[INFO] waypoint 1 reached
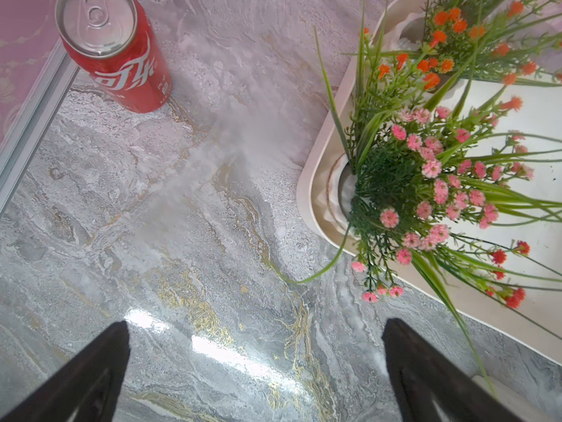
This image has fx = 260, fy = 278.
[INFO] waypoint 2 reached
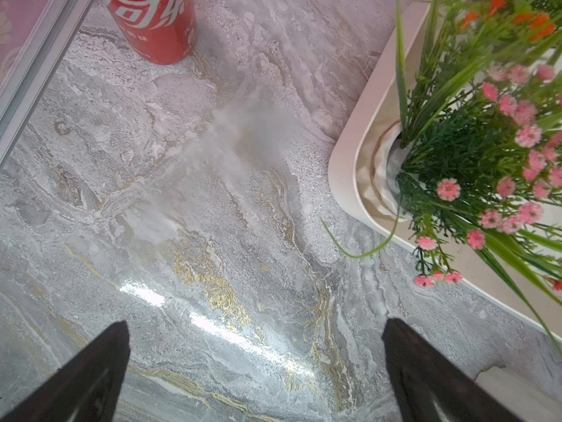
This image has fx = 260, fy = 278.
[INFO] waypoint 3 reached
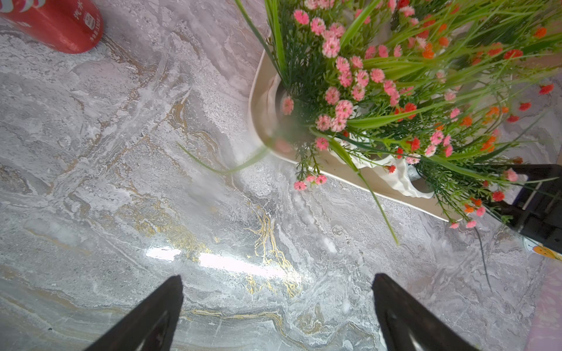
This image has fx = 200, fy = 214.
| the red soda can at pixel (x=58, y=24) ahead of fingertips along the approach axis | 14 cm |
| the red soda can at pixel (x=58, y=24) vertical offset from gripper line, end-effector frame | up: 12 cm |
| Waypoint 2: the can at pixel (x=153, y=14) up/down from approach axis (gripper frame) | up: 10 cm |
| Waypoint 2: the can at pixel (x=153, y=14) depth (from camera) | 17 cm |
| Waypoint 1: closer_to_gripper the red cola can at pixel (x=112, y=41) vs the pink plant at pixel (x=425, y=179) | the pink plant |
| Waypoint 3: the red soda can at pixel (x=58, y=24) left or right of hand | left |
